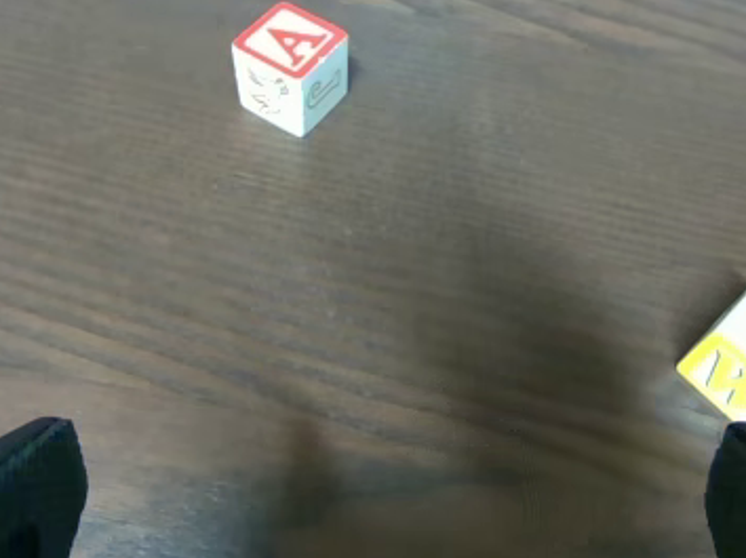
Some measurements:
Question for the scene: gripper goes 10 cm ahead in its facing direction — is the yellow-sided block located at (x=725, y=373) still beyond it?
No.
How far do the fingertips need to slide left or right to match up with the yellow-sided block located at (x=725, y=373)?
3.7 in right.
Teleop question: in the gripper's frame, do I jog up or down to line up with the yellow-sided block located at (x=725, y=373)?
Down.
